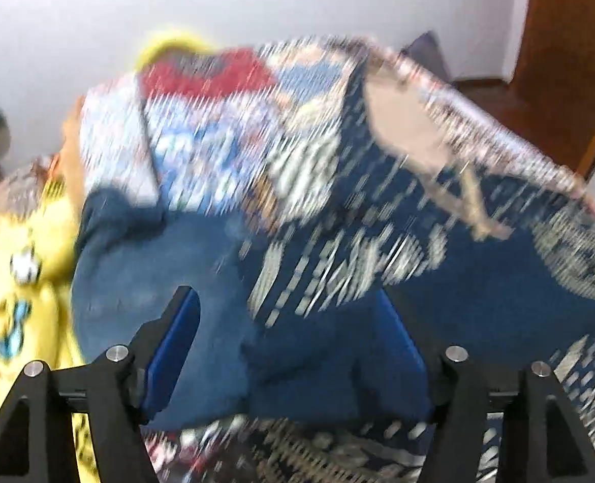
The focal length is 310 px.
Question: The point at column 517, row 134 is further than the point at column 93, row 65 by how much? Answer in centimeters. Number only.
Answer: 45.2

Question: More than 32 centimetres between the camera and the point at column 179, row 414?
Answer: no

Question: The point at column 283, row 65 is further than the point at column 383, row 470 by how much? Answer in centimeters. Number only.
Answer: 35.2

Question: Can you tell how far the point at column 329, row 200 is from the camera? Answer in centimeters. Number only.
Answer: 30.3

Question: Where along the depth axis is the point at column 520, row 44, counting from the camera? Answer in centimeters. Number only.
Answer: 134.5

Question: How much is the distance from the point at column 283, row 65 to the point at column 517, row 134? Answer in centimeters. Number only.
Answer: 150.2

